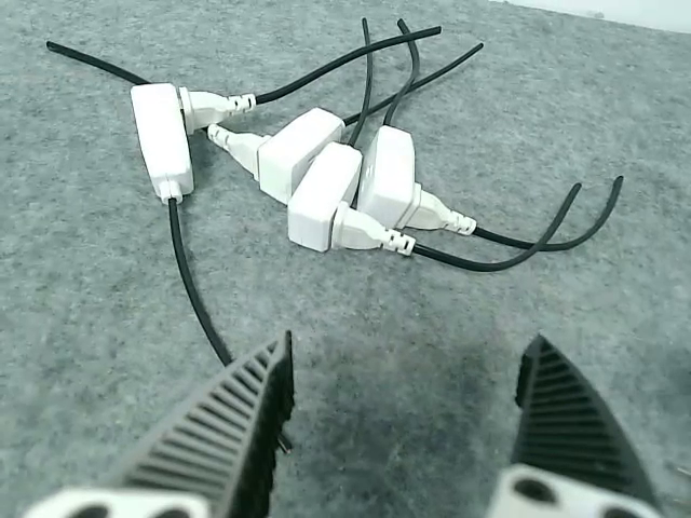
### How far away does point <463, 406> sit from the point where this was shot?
Around 18.0 centimeters.

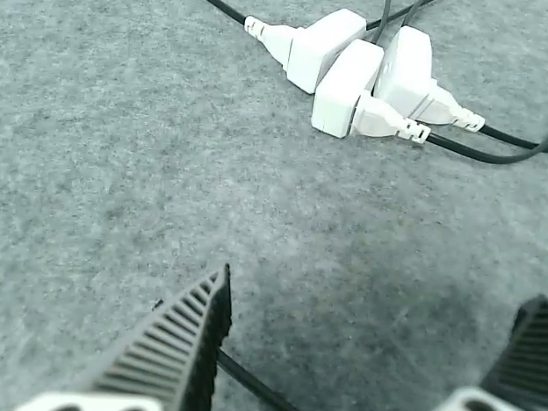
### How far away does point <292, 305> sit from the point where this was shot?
Around 14.9 centimeters.

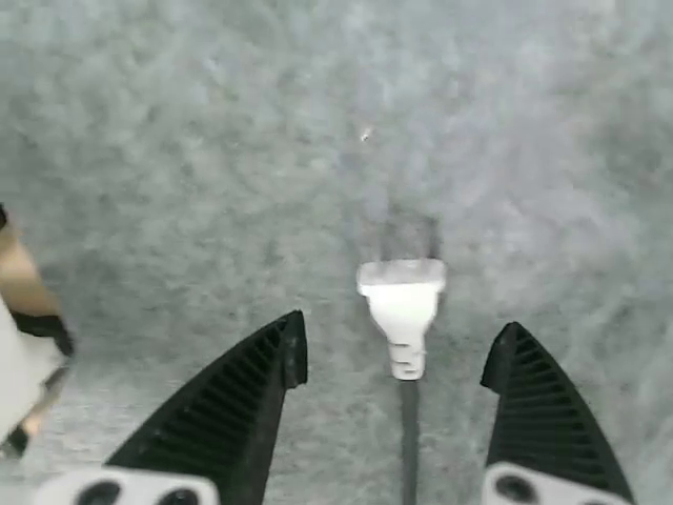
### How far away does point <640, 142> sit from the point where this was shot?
Around 13.4 centimeters.

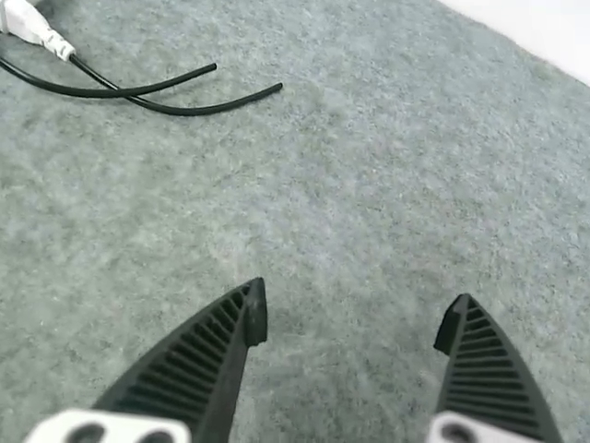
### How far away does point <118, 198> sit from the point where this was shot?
Around 19.9 centimeters.

